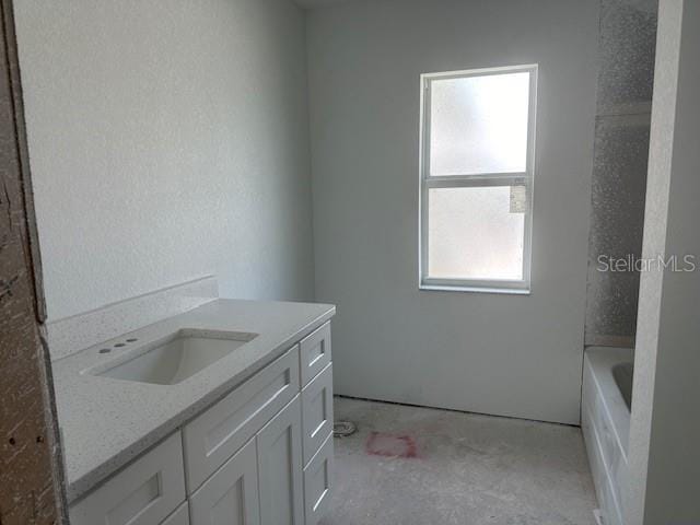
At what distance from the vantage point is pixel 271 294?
261cm

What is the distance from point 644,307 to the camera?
1.28m

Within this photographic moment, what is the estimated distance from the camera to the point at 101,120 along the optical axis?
1.53 m

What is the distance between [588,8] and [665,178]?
182 cm

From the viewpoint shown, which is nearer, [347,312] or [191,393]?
[191,393]

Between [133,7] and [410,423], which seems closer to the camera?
[133,7]

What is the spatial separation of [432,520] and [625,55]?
8.18ft

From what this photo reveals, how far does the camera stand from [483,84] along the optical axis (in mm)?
2742

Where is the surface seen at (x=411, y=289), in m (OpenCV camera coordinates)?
(0.39, 0.17, 2.96)

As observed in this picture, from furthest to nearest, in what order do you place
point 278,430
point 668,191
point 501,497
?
point 501,497, point 278,430, point 668,191

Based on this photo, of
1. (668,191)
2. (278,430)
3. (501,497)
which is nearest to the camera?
(668,191)

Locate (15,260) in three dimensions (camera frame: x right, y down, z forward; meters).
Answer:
(-0.28, 0.00, 0.39)

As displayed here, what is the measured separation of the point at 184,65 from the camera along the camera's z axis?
1.89 meters

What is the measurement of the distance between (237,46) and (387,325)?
72.2 inches

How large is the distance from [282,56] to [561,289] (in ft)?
6.85

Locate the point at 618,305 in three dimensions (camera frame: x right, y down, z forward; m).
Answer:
(1.51, 0.24, 2.63)

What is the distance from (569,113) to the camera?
2543 millimetres

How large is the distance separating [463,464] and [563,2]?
2488 mm

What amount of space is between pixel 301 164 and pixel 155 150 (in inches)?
49.2

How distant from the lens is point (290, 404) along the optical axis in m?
1.55

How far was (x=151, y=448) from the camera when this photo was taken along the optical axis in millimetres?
936

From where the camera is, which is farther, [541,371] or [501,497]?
[541,371]

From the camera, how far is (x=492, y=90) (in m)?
2.73
